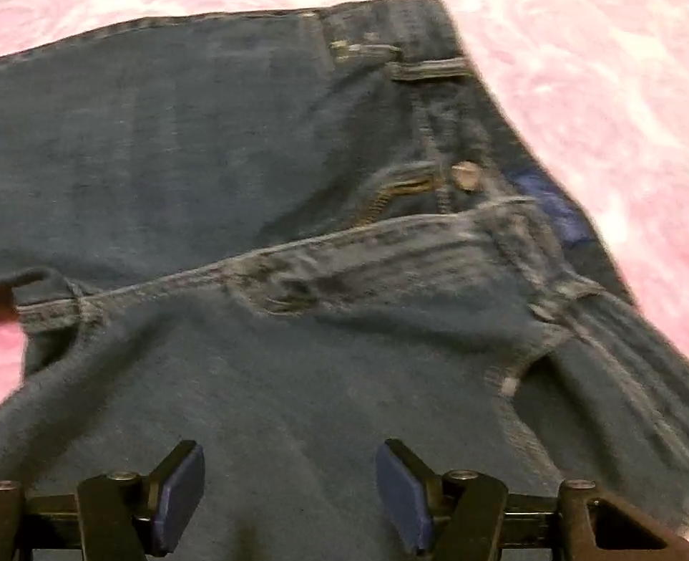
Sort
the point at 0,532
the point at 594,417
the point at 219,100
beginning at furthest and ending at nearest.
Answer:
the point at 219,100 > the point at 594,417 > the point at 0,532

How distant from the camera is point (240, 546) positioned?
190mm

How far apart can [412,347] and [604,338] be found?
101mm

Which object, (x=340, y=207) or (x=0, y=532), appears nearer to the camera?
(x=0, y=532)

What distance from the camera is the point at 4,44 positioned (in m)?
0.337

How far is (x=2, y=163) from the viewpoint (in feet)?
0.892

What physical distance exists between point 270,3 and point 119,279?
0.863ft

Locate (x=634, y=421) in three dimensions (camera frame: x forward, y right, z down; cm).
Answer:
(22.6, 14.3, 6.4)

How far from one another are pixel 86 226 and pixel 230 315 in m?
0.096

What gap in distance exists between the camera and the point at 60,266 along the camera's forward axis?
0.245 meters

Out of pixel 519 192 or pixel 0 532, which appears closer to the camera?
pixel 0 532

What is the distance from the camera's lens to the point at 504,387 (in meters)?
0.234

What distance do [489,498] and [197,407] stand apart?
0.158 meters

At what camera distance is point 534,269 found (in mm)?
265

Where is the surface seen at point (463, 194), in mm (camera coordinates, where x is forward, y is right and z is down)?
(290, 66, -48)

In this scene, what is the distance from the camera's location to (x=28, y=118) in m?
0.292

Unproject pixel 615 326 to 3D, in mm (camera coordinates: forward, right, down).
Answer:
(249, 140, 21)

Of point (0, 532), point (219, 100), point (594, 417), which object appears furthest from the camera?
point (219, 100)

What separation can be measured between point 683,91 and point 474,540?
1.673 feet

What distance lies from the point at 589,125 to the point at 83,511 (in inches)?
15.61

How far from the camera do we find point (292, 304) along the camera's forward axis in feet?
0.797

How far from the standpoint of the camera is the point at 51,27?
0.350m
